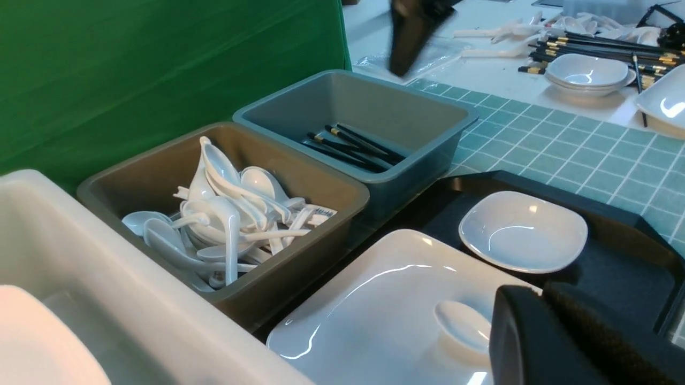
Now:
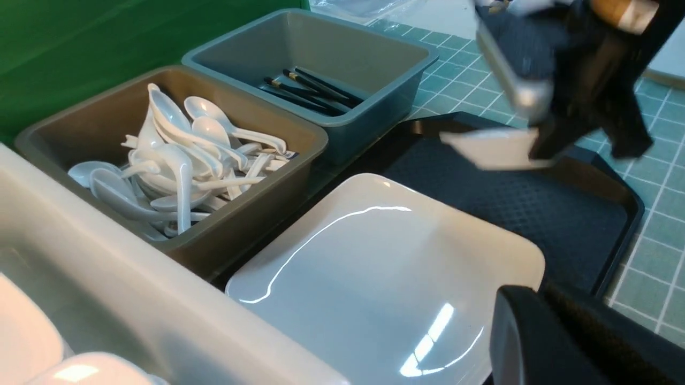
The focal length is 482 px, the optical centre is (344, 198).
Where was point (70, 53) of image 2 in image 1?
[132, 110]
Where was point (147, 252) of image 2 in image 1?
[199, 304]
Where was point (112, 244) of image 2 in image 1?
[166, 294]
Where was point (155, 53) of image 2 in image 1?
[209, 110]
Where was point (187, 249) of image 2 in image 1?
[232, 301]
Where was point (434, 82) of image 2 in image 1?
[473, 140]
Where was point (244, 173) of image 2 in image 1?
[287, 226]
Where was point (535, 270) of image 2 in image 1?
hidden
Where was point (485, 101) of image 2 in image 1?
[525, 160]
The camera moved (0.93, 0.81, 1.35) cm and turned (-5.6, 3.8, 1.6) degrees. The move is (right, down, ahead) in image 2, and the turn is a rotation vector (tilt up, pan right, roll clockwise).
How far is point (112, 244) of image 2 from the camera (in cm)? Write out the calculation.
Same point in image 1: (166, 294)
Lens distortion: small
With the camera's turn undone = (166, 294) rotated by (5.6, -3.8, -1.6) degrees = (134, 253)
Parallax in x = 134 - 112 = 22 px
Pixels from centre = 134 - 344 = -210 px
Depth = (focal length * move right - pixels from centre * move ahead) / parallax = (482 * 0.93 - (-210) * 1.35) / 22 = (448.26 - (-283.5)) / 22 = 731.76 / 22 = 33.3 cm
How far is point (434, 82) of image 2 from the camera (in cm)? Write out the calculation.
Same point in image 1: (473, 140)
Lens distortion: small
With the camera's turn undone = (473, 140) rotated by (5.6, -3.8, -1.6) degrees = (439, 90)
Parallax in y = 90 - 82 = 8 px, too small to triangulate
Estimated depth ≈ 76.8 cm
